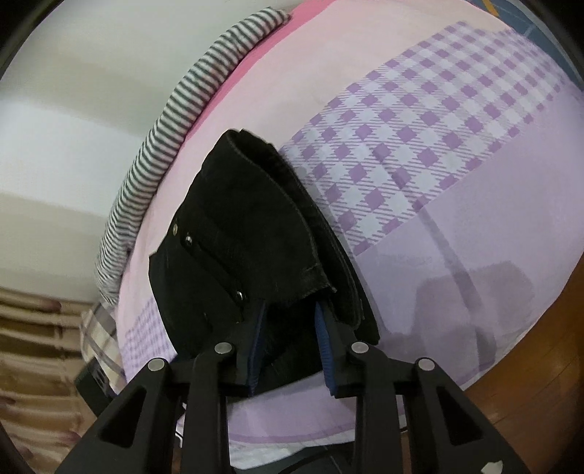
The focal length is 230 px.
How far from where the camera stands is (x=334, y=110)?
7.11 inches

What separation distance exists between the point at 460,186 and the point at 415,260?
2.32 inches

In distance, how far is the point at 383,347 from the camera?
0.412ft

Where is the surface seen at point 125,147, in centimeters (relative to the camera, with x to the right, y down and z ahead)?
(-47.0, -28.3, 46.1)

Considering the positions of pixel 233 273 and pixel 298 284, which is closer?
pixel 298 284

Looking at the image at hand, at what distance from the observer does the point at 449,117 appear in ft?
0.37

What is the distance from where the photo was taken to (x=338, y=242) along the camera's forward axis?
0.515 ft

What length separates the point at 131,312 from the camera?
0.49m

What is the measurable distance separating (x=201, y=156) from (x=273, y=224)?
0.888ft

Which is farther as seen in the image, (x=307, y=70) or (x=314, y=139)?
(x=307, y=70)

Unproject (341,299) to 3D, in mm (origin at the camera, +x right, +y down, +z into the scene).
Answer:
(29, 30, 124)

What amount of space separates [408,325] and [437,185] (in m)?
0.09

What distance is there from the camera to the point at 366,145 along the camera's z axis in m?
0.16

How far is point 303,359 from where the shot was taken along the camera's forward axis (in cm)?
13.5

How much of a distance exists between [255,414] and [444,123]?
301 mm

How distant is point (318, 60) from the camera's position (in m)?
0.21

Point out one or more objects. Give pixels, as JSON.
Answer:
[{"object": "plain white wall", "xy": [73, 119]}]

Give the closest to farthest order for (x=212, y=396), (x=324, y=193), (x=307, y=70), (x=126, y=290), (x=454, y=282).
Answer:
(x=212, y=396) → (x=454, y=282) → (x=324, y=193) → (x=307, y=70) → (x=126, y=290)
